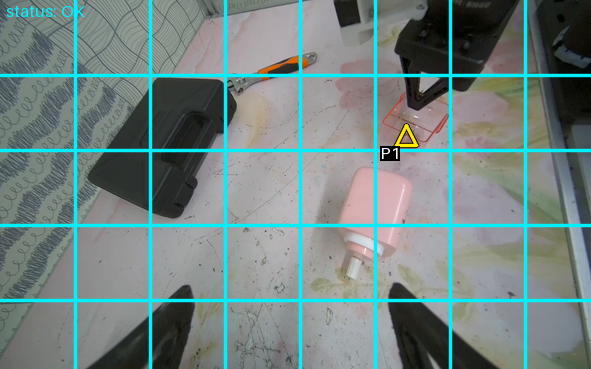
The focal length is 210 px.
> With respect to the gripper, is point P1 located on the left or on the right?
Right
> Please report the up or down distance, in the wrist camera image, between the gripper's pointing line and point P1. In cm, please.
Up: 1.0 cm
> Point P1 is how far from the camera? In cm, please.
28.5 cm
